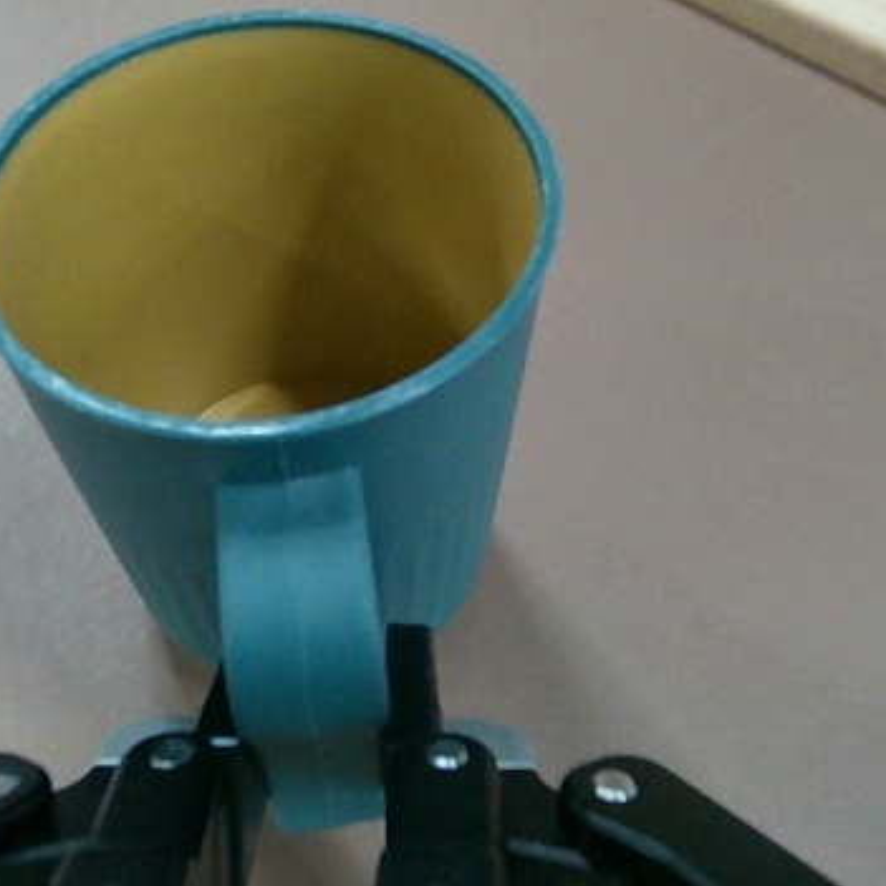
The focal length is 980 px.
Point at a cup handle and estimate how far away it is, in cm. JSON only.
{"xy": [304, 634], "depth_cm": 11.3}
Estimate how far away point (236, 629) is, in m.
0.113
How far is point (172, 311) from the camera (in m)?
0.189
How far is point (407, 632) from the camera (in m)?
0.154
